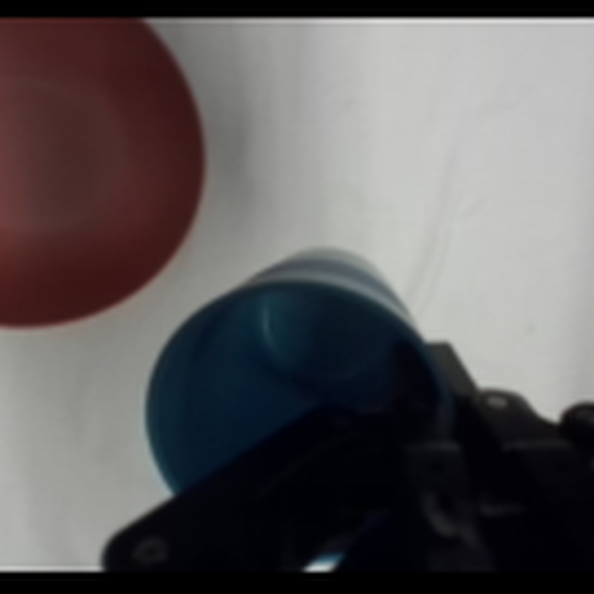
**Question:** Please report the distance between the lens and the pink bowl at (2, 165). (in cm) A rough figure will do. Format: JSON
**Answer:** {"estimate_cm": 31}

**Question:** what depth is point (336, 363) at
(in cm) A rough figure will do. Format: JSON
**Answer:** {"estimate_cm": 21}

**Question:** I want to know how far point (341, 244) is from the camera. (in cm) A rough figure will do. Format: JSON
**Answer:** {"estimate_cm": 41}

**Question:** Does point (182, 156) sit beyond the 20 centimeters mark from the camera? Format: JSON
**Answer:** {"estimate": true}

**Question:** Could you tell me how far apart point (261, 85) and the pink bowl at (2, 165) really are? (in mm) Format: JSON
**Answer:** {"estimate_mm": 164}

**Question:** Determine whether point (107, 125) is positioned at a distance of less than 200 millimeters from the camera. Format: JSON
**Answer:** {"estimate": false}

